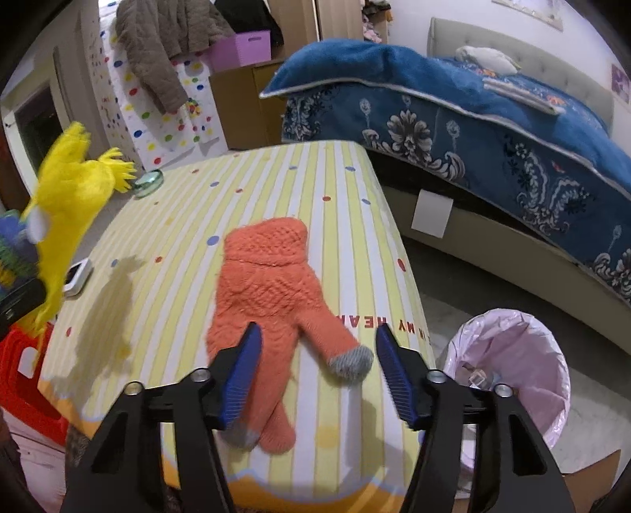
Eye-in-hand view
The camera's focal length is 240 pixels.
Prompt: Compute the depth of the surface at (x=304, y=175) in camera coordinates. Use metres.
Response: Looks like 0.310 metres.

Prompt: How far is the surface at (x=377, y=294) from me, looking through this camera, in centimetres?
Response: Maybe 18.6 centimetres.

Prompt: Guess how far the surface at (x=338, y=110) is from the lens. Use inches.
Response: It's 17.5 inches away.

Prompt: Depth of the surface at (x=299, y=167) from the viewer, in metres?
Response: The camera is 0.328 metres from the surface at (x=299, y=167).

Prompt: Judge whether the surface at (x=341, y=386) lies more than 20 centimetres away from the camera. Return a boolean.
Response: false

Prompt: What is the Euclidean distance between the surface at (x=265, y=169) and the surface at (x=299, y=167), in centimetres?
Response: Around 5.4 centimetres.

